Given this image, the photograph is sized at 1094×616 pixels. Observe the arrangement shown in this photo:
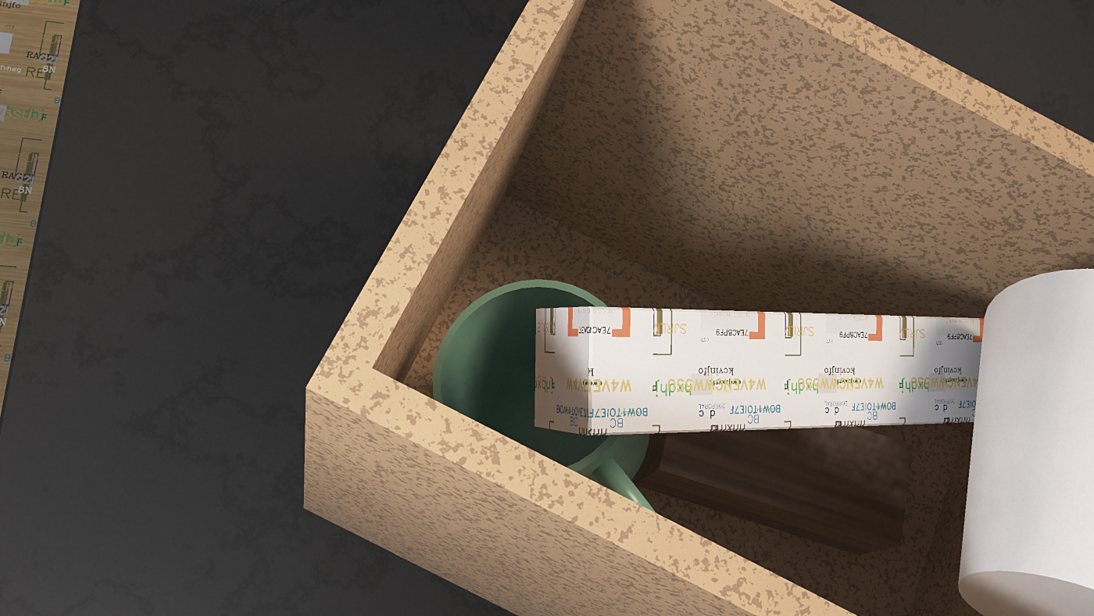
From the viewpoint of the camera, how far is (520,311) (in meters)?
0.43

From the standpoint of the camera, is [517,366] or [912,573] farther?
[912,573]

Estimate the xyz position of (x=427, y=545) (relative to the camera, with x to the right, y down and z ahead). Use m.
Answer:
(-0.048, 0.095, 0.427)

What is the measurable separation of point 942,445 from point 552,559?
0.992ft

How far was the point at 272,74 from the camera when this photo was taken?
55.2cm

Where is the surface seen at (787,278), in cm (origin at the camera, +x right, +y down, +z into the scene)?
(11.4, -1.4, 50.8)

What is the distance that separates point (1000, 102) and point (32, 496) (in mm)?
419

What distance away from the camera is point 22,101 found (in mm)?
1230

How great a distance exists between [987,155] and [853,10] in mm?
301

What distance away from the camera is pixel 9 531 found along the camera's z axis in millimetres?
457

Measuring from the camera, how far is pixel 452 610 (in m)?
0.49

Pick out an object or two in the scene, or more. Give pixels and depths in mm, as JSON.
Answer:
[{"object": "box", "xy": [749, 370], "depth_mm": 365}]

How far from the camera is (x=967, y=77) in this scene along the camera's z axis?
14.39 inches

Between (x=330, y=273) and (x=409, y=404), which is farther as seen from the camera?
(x=330, y=273)

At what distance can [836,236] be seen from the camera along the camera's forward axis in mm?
460

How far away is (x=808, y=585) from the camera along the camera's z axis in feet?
1.72

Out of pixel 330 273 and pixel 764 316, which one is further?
pixel 330 273

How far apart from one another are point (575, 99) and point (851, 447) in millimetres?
210
